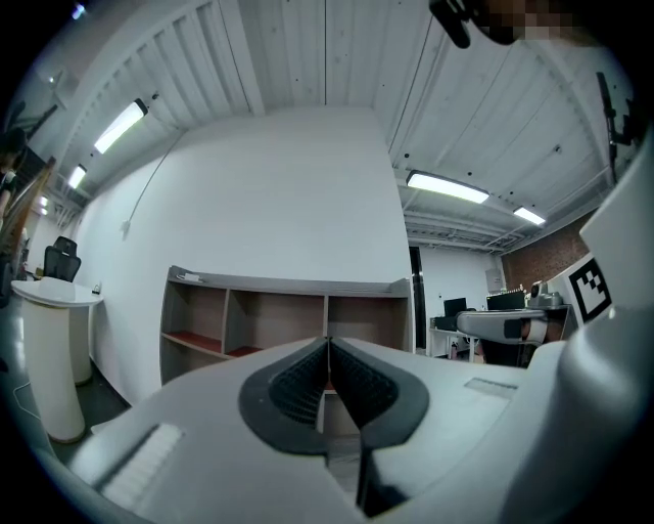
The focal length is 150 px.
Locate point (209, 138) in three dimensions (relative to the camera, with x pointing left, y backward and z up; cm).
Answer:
(98.6, -90.1, 103.8)

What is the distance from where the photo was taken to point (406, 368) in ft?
0.19

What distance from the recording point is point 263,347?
0.49 m

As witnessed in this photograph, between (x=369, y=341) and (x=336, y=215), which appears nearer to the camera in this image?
(x=369, y=341)

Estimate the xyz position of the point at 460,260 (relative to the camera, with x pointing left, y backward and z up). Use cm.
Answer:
(-346.3, -324.9, 2.2)

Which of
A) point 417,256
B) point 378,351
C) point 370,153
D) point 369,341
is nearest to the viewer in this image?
point 378,351

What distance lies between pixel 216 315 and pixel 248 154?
94.1 centimetres

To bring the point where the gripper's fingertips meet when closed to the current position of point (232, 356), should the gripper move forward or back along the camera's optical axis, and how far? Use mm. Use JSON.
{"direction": "forward", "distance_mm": 256}

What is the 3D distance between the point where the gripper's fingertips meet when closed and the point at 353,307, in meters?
0.45

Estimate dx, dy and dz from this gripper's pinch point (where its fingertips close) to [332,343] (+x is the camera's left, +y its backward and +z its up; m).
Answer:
(0.004, 0.010, -0.004)

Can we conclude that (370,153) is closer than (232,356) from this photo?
No

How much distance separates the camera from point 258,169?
0.75 m

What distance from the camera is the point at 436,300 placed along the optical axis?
9.810 feet

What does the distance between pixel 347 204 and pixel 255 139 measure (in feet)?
2.78

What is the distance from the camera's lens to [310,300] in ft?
1.78

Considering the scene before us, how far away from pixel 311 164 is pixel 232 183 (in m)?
0.45

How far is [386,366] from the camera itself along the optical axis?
2.46 inches

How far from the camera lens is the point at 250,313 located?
522 millimetres

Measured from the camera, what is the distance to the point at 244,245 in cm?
60.7

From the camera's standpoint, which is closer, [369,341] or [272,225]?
[369,341]

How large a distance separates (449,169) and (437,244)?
2.13 metres

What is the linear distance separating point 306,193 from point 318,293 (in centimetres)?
48.7

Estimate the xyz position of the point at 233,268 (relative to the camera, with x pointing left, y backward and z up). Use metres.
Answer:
(0.383, -0.576, -0.030)

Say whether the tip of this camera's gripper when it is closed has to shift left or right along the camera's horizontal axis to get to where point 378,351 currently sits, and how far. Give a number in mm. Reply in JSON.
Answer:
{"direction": "right", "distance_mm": 22}

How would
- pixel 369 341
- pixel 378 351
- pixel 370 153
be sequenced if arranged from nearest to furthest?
pixel 378 351, pixel 369 341, pixel 370 153

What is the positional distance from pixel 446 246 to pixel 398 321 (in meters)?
4.02

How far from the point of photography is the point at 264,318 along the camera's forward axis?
519 mm
